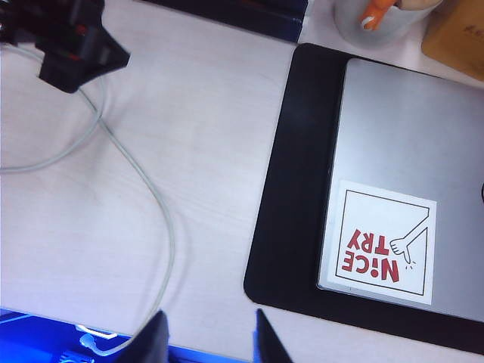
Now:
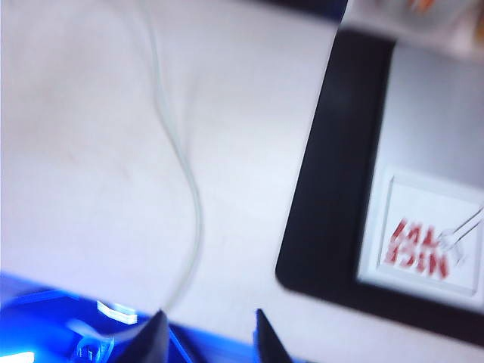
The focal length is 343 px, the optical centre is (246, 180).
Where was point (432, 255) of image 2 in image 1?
[385, 260]
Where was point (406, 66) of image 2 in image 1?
[359, 82]
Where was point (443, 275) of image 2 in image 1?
[395, 278]
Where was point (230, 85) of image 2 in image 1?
[193, 105]
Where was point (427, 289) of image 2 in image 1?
[380, 292]
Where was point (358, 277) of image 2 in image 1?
[318, 285]
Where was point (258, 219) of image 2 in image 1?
[225, 235]
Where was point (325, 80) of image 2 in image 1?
[284, 97]
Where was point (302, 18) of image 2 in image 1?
[261, 36]
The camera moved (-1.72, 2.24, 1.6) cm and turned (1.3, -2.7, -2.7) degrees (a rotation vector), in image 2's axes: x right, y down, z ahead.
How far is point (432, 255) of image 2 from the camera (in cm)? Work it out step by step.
In image 1: (385, 260)
Lens distortion: small
With the camera's turn undone = (385, 260) rotated by (-1.3, 2.7, 2.7) degrees = (401, 277)
Shift in x = 401 - 432 = -31 px
Pixels from centre = 401 - 246 = 155 px
Depth = (focal length · move right - pixels from centre · move ahead) / shift = (343 · (-1.72) - 155 · 1.6) / (-31) = (-589.96 - 248) / (-31) = -837.96 / (-31) = 27.0 cm
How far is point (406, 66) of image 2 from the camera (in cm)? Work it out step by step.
In image 1: (359, 82)
Lens distortion: small
With the camera's turn undone = (359, 82) rotated by (-1.3, 2.7, 2.7) degrees = (381, 95)
Shift in y = 95 - 66 = 29 px
Pixels from centre = 95 - 180 = -85 px
Depth = (focal length · move down - pixels from centre · move ahead) / shift = (343 · 2.24 - (-85) · 1.6) / 29 = (768.32 - (-136)) / 29 = 904.32 / 29 = 31.2 cm
